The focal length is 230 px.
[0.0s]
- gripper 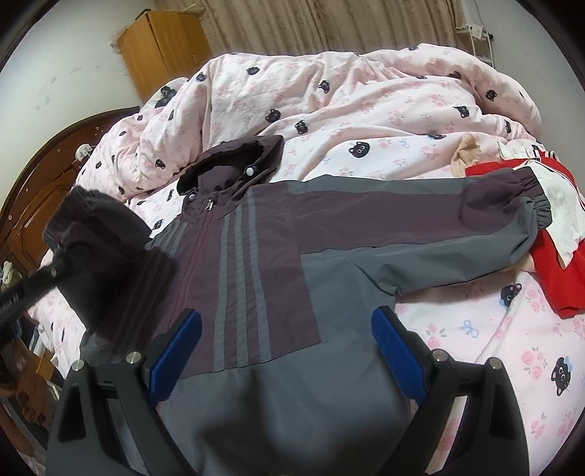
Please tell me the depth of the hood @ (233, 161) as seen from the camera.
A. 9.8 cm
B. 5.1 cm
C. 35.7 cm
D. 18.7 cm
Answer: C
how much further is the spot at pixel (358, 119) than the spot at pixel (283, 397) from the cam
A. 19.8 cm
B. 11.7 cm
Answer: A
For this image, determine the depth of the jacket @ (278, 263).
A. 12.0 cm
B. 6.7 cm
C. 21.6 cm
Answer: C
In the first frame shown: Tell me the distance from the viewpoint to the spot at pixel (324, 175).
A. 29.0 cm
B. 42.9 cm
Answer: A
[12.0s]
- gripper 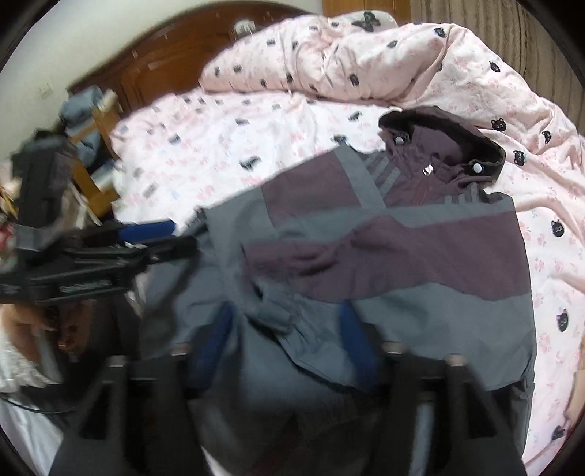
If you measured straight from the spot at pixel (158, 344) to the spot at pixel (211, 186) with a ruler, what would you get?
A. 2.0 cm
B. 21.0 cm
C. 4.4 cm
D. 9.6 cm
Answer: B
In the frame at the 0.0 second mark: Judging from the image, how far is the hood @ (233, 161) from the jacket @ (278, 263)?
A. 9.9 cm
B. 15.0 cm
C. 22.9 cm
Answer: C
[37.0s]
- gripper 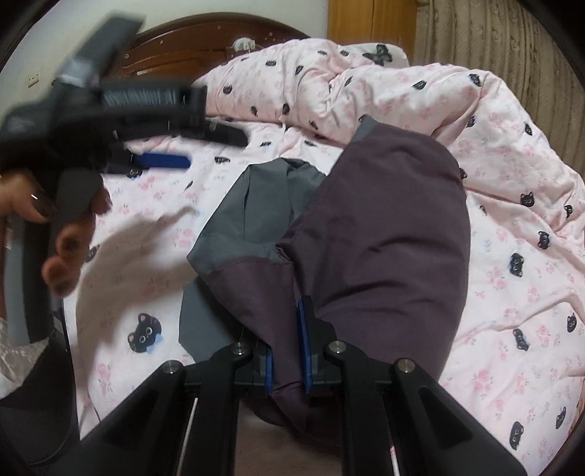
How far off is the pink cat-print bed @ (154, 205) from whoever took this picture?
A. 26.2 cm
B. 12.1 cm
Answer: A
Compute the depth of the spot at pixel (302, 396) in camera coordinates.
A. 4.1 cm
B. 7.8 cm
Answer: B
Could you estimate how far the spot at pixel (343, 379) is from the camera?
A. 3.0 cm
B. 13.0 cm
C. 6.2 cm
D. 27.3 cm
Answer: C
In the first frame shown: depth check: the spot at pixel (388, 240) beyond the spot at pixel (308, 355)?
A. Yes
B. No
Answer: A
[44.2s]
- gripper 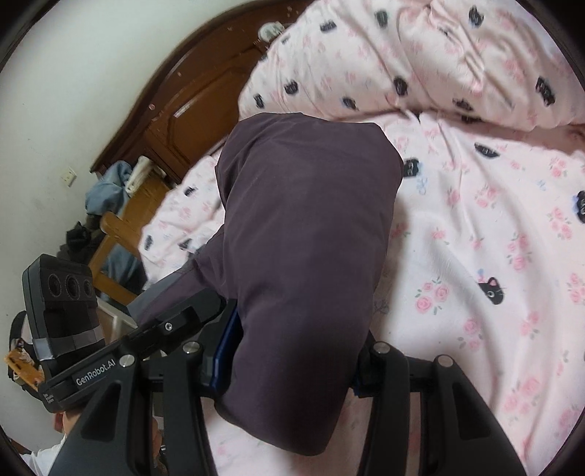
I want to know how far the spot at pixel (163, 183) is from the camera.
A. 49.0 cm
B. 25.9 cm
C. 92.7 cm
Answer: C
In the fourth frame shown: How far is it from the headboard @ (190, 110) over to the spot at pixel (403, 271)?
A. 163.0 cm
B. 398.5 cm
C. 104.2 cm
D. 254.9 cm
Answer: C
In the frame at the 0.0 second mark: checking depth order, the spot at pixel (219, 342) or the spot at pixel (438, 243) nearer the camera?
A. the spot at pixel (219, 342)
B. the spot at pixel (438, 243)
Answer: B
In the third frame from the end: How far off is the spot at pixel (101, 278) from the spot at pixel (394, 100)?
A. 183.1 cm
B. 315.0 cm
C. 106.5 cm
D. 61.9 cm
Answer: D
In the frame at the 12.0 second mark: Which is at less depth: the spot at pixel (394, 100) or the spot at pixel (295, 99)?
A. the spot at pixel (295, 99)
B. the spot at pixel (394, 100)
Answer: B
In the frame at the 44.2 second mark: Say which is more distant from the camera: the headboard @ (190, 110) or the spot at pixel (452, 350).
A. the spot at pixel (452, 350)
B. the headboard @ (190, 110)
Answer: B
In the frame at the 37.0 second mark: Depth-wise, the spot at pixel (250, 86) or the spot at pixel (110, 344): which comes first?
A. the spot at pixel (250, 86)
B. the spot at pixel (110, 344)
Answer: B
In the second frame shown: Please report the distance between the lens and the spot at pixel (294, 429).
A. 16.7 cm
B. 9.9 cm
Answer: B
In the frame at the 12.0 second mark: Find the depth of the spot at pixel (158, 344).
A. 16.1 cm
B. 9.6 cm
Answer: A
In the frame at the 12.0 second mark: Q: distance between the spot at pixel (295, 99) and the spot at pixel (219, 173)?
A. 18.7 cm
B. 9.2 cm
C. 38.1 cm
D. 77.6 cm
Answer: C
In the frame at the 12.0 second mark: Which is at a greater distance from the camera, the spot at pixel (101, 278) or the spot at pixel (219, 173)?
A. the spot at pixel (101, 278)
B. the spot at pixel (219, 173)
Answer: B
